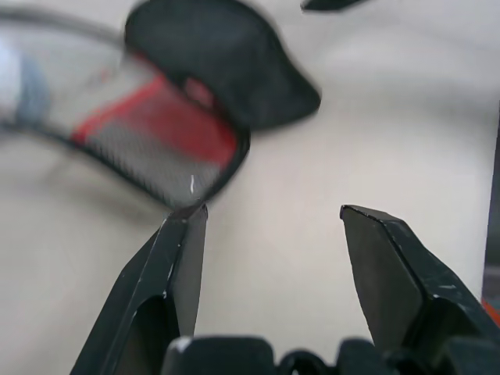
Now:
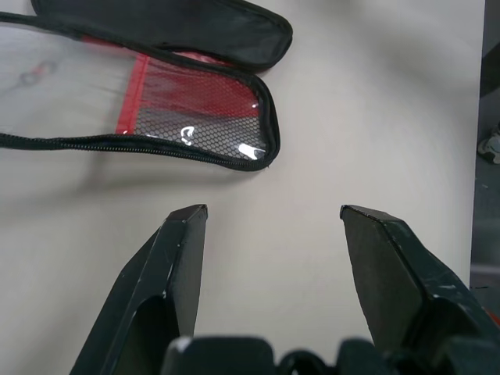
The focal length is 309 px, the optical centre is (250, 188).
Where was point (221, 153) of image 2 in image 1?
moved
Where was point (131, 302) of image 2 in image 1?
on the gripper
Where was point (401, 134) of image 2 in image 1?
[429, 142]
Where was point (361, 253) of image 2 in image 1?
on the gripper
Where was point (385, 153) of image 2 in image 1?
[412, 159]
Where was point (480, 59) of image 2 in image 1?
out of view
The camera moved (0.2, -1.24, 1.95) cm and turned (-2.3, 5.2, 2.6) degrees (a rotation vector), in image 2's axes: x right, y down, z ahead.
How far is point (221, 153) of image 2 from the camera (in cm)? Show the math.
Match in image 1: it moved, so can't triangulate
Depth by eye ≈ 22.4 cm
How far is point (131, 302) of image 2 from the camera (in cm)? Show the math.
Match in image 1: it moves with the camera, so can't triangulate
Depth by eye ≈ 6.0 cm
